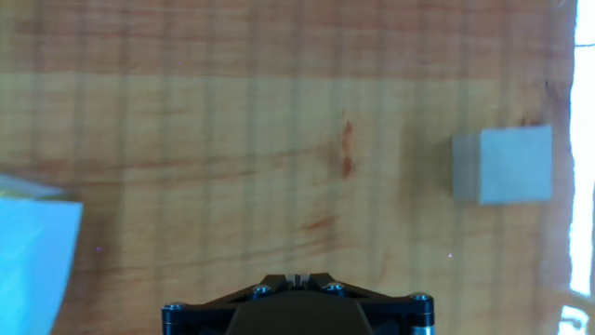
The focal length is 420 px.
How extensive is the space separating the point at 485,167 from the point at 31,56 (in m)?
0.42

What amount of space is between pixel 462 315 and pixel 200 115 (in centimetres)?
31.7

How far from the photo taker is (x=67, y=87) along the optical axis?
0.40 meters

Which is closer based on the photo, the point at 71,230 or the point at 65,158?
the point at 71,230

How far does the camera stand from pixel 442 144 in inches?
15.92

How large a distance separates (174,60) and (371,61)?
0.613ft

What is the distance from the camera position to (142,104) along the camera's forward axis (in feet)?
1.31

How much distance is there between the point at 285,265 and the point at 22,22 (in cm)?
33.8

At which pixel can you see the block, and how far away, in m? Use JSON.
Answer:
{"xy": [503, 167], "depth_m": 0.344}

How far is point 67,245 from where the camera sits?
1.201ft

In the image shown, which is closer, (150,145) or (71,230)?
(71,230)

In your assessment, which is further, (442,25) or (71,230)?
(442,25)

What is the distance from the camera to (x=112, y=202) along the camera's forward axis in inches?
15.74

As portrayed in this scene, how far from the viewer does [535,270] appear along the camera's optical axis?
40.8 centimetres

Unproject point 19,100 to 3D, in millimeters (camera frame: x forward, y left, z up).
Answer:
(395, 265, 68)

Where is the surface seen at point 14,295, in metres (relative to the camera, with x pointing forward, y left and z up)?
(0.342, 0.234, -0.099)

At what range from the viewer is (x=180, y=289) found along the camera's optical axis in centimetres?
40.3

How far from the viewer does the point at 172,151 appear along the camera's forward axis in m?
0.40
